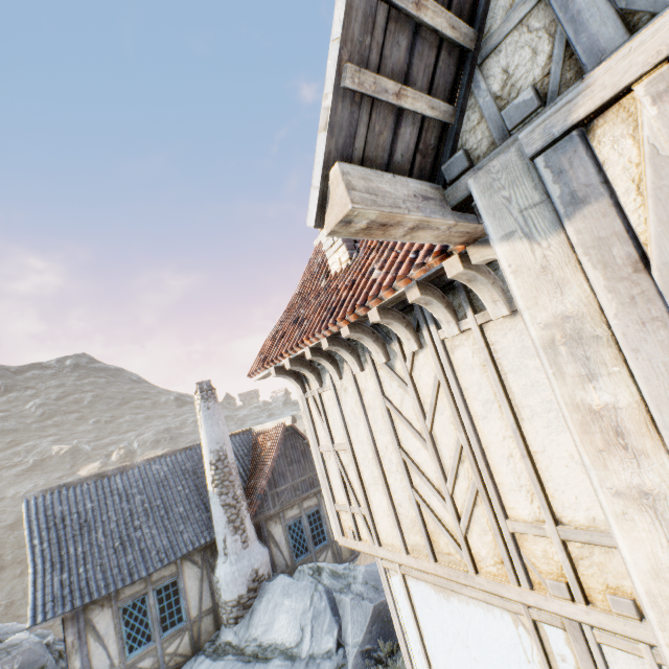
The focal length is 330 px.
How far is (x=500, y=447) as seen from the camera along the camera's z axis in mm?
2980

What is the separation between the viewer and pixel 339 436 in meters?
4.99

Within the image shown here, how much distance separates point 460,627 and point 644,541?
426 centimetres

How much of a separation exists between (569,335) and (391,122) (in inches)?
52.2

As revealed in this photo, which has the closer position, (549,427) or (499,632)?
(549,427)

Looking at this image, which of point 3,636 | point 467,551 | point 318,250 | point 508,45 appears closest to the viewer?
point 508,45

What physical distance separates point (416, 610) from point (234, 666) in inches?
270

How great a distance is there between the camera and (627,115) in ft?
3.97

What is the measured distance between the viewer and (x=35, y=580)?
28.7ft

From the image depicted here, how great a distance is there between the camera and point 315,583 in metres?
9.32

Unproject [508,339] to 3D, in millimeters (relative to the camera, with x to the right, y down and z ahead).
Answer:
(1461, 39, 2809)

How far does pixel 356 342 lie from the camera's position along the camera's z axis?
440 cm

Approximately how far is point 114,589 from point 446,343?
11.3 meters

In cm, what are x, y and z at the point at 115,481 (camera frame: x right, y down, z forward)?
(-759, 509, 1159)

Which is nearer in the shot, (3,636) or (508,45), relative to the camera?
(508,45)

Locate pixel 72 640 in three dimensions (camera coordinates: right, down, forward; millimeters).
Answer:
(-6752, 7884, 8625)

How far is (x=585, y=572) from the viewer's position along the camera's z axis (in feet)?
8.36

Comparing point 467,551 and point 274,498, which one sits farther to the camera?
point 274,498

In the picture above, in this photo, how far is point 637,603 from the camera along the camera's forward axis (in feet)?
7.59

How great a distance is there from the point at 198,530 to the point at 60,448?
63.4 meters

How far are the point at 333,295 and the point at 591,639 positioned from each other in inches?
171

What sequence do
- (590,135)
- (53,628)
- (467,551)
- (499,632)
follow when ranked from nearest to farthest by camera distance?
(590,135) < (467,551) < (499,632) < (53,628)

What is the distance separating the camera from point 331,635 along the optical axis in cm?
816
